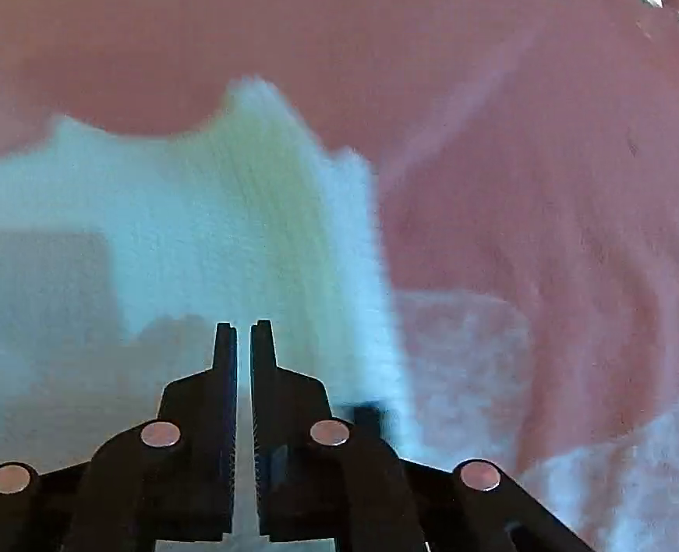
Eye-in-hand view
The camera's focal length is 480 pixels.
What distance is the blanket seen at (592, 180) from the camera at? Reply in plain English. In this image, the depth of the blanket seen at (592, 180) is roughly 11.1 inches.
Is the gap between the camera and pixel (69, 31) smaller than 20 inches? Yes
How far off is pixel (448, 256) from whoever took this picture? Reply in plain English. Seen from the camera, pixel (448, 256) lies at a depth of 9.7 inches.
Depth of pixel (3, 33) from the viewer? Reply in plain English. Measured from the camera, pixel (3, 33) is 12.6 inches away.
What is the direct line distance between pixel (3, 33) and pixel (69, 31)? Reply in plain English. The straight-line distance between pixel (3, 33) and pixel (69, 31) is 3.0 inches.
Tell me the distance from the viewpoint to pixel (277, 27). Reply in plain English. In camera coordinates, pixel (277, 27) has a depth of 13.0 inches.
For the log: distance between pixel (619, 376) and the blanket seen at (592, 180)? Reply in plain English. The direct distance between pixel (619, 376) and the blanket seen at (592, 180) works out to 5.0 inches.
